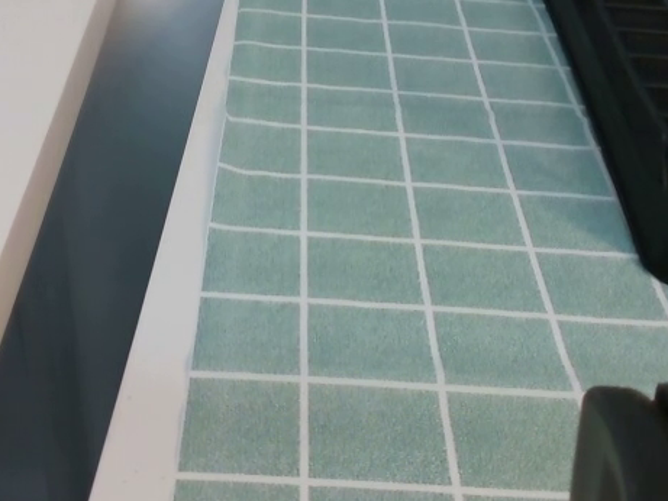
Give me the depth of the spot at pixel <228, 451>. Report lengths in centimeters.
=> 30.8 centimeters
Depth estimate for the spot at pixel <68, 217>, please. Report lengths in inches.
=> 29.8 inches
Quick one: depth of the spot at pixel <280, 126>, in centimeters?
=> 46.1 centimeters
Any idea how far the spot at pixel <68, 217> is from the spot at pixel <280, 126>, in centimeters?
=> 35.9 centimeters
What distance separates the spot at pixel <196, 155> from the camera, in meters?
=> 0.438 meters
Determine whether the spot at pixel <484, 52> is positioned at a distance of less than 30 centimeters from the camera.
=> No
